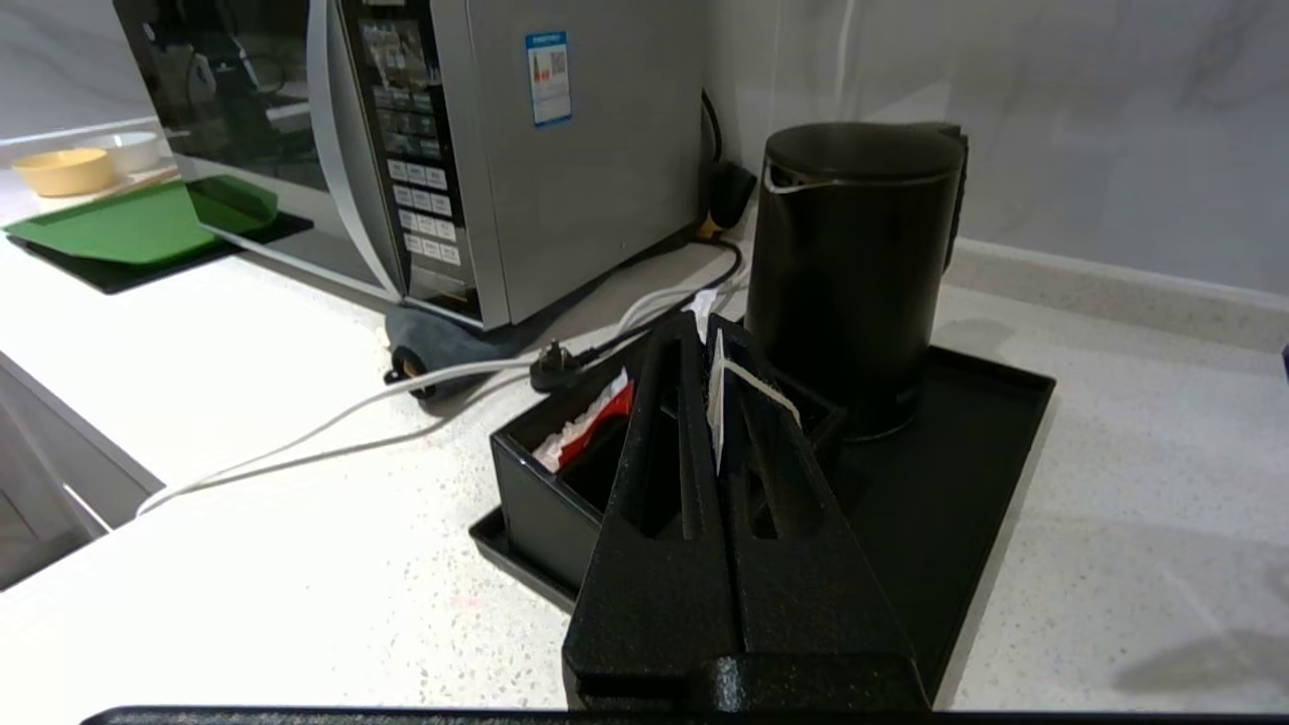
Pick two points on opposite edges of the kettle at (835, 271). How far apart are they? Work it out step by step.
Real size ≈ 11.5 cm
Opposite edges: (752, 261), (938, 284)
Apparent size = √((938 - 752)² + (284 - 261)²) = 187 px
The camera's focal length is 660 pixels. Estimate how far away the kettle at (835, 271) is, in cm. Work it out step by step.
Depth = focal length · real size / apparent size = 660 · 11.5 / 187 = 40.6 cm
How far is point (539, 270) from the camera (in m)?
0.551
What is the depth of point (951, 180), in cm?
37.2
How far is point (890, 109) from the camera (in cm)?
61.0
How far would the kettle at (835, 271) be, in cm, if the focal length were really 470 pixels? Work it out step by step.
Depth = focal length · real size / apparent size = 470 · 11.5 / 187 = 28.9 cm
